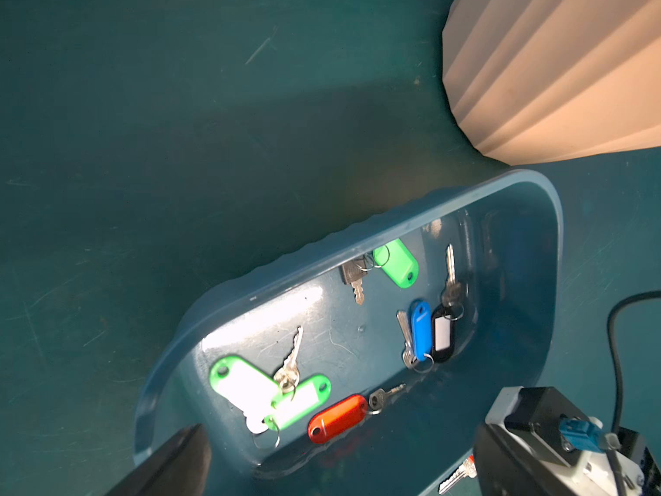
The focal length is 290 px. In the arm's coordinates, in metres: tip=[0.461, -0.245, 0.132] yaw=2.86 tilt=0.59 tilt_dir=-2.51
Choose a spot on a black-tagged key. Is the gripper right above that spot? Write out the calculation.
Black-tagged key: pixel (443, 324)
Going straight down, the gripper lands at: (278, 336)
Gap right in the picture ~ 0.138 m
Gap up in the picture ~ -0.003 m
Picture right, in the arm's axes = (cos(yaw), sin(yaw)) = (cos(2.86), sin(2.86)) = (-0.961, 0.278)
Picture up, in the arm's axes = (-sin(yaw), cos(yaw)) = (-0.278, -0.961)
Move = gap right * picture right + gap up * picture up = 0.138 * (-0.961, 0.278) + (-0.003) * (-0.278, -0.961) = (-0.132, 0.041) m
New position = tip + move = (0.461, -0.245) + (-0.132, 0.041) = (0.329, -0.204) m
Length of the move = sqrt((-0.132)**2 + 0.041**2) = 0.138 m
Lined up (within 0.02 m)? 0.138 >= 0.02, so no
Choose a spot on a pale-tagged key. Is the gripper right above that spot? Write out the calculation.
Pale-tagged key: pixel (286, 377)
Going straight down, the gripper lands at: (278, 336)
Gap right in the picture ~ 0.006 m
Gap up in the picture ~ -0.026 m
Picture right, in the arm's axes = (cos(yaw), sin(yaw)) = (cos(2.86), sin(2.86)) = (-0.961, 0.278)
Picture up, in the arm's axes = (-sin(yaw), cos(yaw)) = (-0.278, -0.961)
Move = gap right * picture right + gap up * picture up = 0.006 * (-0.961, 0.278) + (-0.026) * (-0.278, -0.961) = (0.001, 0.027) m
New position = tip + move = (0.461, -0.245) + (0.001, 0.027) = (0.462, -0.218) m
Length of the move = sqrt(0.001**2 + 0.027**2) = 0.027 m
Lined up (within 0.02 m)? 0.027 >= 0.02, so no
